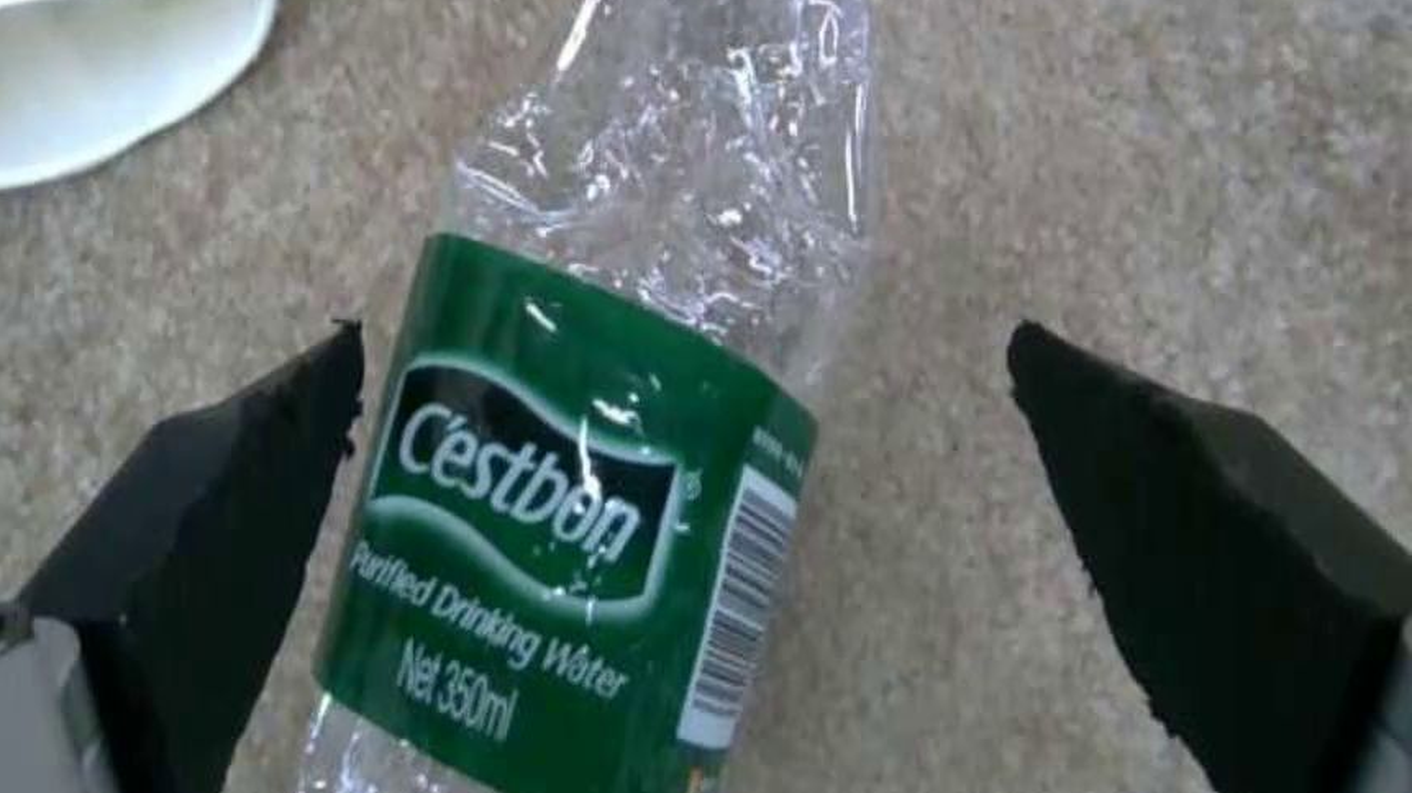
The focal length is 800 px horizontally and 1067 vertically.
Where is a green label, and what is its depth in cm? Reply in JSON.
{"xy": [551, 610], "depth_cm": 11.5}
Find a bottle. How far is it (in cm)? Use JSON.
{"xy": [551, 389], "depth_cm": 11.7}
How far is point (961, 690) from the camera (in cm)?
15.3
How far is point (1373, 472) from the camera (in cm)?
15.0
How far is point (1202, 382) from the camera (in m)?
0.15
